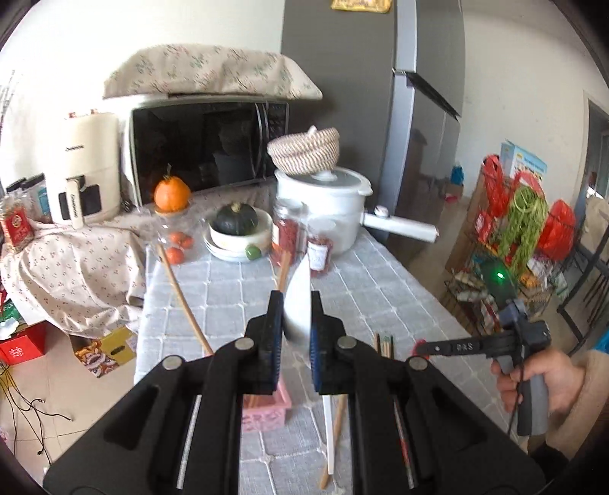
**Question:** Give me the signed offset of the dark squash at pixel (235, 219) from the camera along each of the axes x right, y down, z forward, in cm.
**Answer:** (-12.9, -4.5, 50.5)

